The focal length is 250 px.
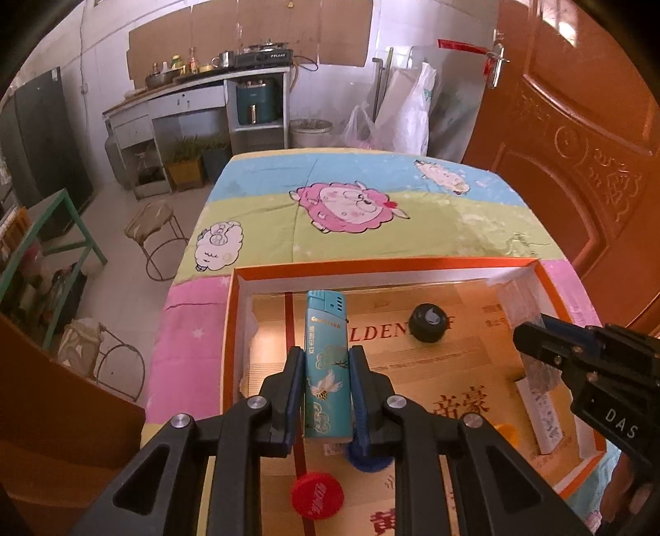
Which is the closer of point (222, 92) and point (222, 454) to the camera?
point (222, 454)

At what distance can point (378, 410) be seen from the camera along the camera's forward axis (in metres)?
0.073

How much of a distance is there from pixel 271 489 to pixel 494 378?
17.5 centimetres

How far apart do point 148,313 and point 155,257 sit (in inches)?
13.37

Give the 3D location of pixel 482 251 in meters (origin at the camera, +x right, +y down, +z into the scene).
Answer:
(0.177, -0.042, 0.249)

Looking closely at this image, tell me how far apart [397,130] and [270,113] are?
733 mm

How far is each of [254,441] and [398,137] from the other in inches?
53.45

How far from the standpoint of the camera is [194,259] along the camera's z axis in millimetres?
221

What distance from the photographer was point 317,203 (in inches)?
11.15

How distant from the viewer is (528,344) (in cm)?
11.5

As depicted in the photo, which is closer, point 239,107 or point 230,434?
point 230,434

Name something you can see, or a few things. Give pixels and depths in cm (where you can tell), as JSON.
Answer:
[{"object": "green frame table", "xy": [78, 221]}, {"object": "teal lighter", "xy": [326, 351], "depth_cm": 11.6}, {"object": "black cap", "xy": [428, 323], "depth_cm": 17.4}, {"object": "cartoon-sheep cloth", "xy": [351, 206], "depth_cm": 28.2}, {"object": "brown wooden door", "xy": [578, 144]}, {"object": "orange-rimmed cardboard tray", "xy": [371, 264], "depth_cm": 18.6}]

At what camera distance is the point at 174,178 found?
1346 mm

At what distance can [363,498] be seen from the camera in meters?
0.112

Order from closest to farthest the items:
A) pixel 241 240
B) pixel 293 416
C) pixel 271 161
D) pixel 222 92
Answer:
pixel 293 416, pixel 241 240, pixel 271 161, pixel 222 92

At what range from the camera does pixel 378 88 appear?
4.422ft

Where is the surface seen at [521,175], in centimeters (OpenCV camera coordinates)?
(59.1, -34.5, 54.7)

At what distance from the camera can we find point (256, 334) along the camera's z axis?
17.6 cm
